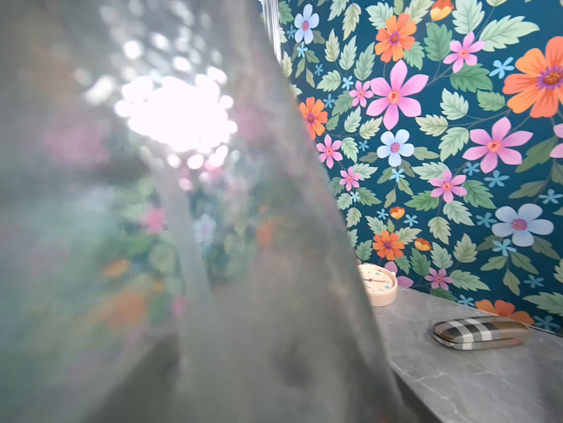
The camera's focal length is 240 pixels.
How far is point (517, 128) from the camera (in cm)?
44.0
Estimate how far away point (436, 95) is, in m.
0.504
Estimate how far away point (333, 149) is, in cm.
69.9
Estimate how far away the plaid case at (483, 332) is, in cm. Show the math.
Real size ~ 16.5 cm
Edges: (434, 337), (527, 328)
Size in pixels = sqrt((527 - 434)**2 + (337 - 328)**2) = 93 px
Distance from the camera = focal length * real size / size in pixels = 240 * 16.5 / 93 = 42.6 cm
